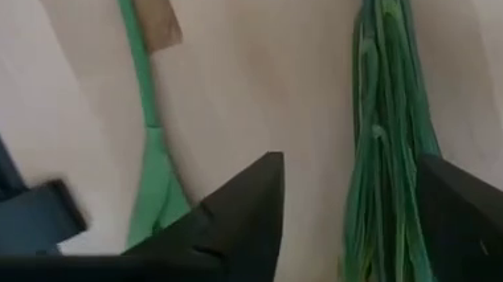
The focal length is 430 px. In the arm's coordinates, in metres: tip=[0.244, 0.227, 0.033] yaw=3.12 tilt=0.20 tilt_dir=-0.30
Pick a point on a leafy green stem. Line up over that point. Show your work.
Leafy green stem: pixel (383, 106)
Spot straight below the gripper: (362, 125)
Offset right in the picture ≈ 0.006 m
Offset up in the picture ≈ 0.007 m
Picture right, in the arm's axes = (cos(yaw), sin(yaw)) = (cos(3.12), sin(3.12)) = (-1.000, 0.022)
Picture up, in the arm's axes = (-sin(yaw), cos(yaw)) = (-0.022, -1.000)
Move = offset right · picture right + offset up · picture up = 0.006 · (-1.000, 0.022) + 0.007 · (-0.022, -1.000) = (-0.006, -0.007) m
Target = tip + move = (0.244, 0.227) + (-0.006, -0.007) = (0.238, 0.220) m
Distance to move = √((-0.006)² + (-0.007)²) = 0.009 m
Already lined up (within 0.02 m)? 0.009 < 0.02, so yes
